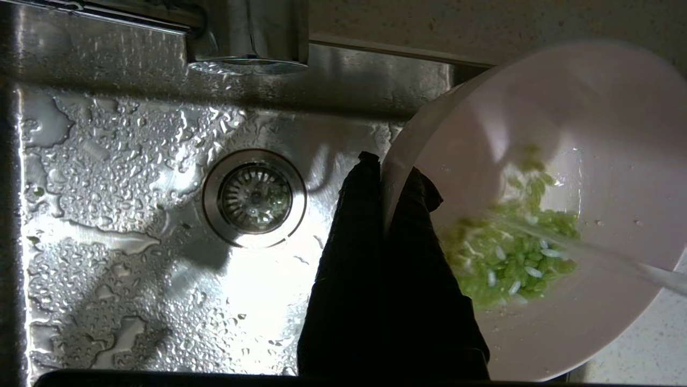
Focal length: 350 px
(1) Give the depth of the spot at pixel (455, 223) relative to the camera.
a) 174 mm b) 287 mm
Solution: a
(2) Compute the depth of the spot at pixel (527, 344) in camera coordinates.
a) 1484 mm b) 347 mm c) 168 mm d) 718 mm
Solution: c
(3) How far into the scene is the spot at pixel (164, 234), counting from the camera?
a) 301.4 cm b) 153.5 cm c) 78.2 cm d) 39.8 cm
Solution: d
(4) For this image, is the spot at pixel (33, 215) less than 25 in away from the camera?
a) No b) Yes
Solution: b
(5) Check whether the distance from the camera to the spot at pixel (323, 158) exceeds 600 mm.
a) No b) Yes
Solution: a
